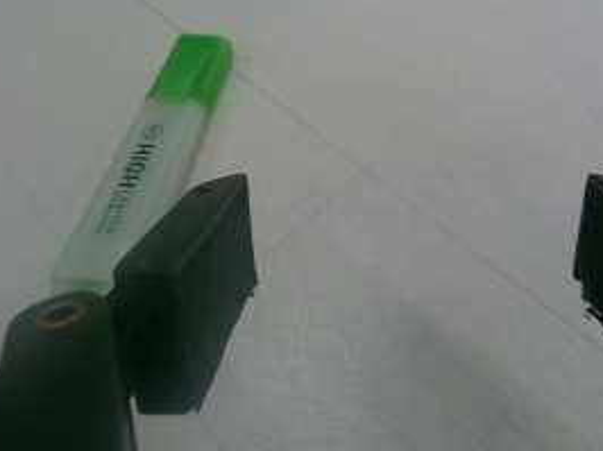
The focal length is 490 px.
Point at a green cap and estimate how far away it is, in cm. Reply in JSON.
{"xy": [196, 66], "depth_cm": 19.5}
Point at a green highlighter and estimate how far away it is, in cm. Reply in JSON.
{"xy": [143, 182], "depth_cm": 16.2}
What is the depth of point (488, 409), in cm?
13.7
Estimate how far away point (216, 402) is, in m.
0.137
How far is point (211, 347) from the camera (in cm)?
7.8
